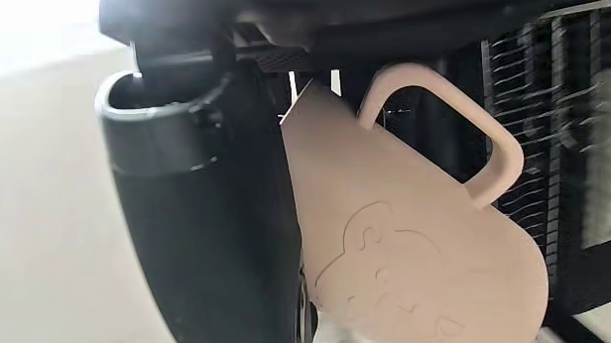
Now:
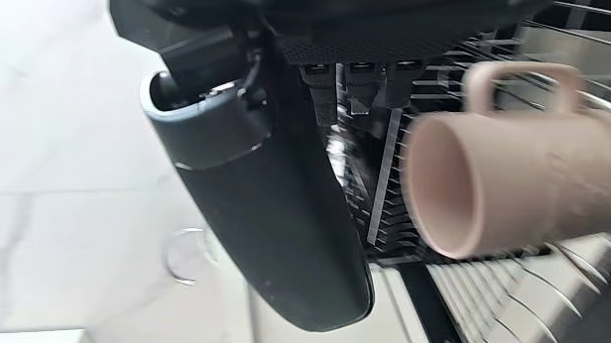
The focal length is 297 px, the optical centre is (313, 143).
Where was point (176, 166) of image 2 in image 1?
on the gripper
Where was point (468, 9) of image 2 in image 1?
on the gripper
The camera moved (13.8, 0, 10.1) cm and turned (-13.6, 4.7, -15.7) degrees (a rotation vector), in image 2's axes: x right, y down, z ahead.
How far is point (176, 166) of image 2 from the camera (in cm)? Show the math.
In image 1: it moves with the camera, so can't triangulate
Depth by eye ≈ 6.0 cm
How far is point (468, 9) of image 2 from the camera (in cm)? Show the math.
In image 1: it moves with the camera, so can't triangulate
Depth by eye ≈ 4.9 cm
